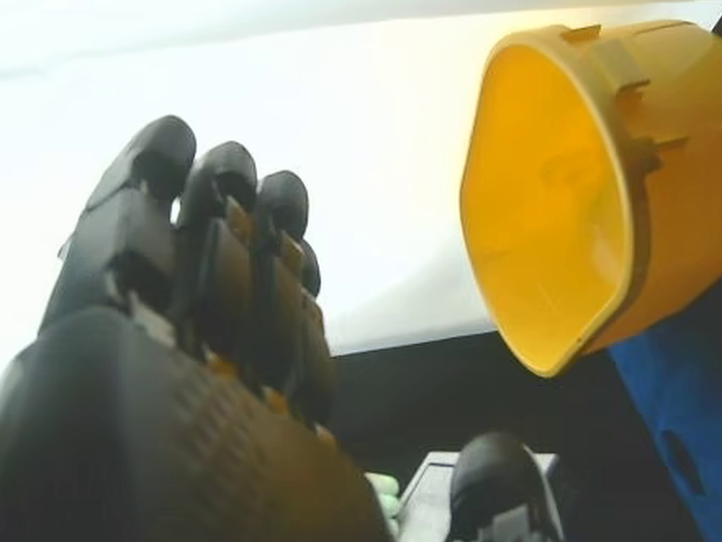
Of the surface at (493, 118) and the surface at (613, 387), the one farther from the camera is the surface at (613, 387).
From the viewpoint of this photo, the surface at (654, 285) is 0.296 meters away.
The surface at (539, 349) is at a depth of 0.453 meters.
The z-distance from the camera to the surface at (609, 74) is 0.266 meters.
From the camera's viewpoint, the closer of the surface at (611, 320) and the surface at (650, 420) is the surface at (611, 320).
